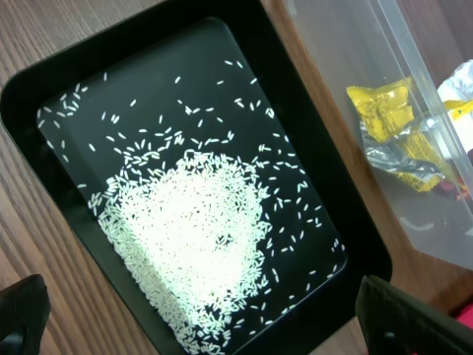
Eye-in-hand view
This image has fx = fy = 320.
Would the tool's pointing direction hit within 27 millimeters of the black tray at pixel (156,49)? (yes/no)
no

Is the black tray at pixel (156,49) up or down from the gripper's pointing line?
up

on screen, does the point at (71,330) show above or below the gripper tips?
below

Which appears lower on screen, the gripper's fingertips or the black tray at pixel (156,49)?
the gripper's fingertips

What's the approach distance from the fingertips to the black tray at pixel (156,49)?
19.0 centimeters

